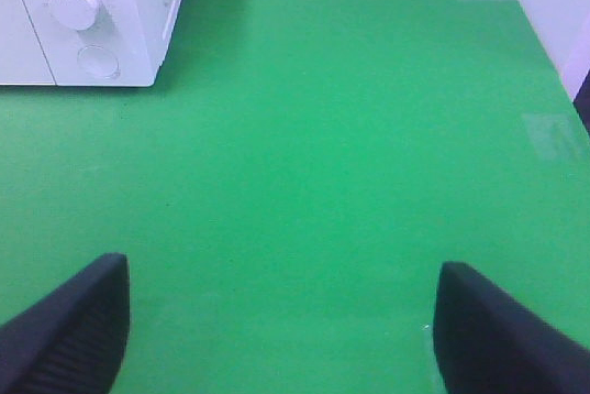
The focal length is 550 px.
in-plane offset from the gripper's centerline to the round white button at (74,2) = left by 16 centimetres, then up by 3 centimetres
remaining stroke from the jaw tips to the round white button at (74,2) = 35 centimetres
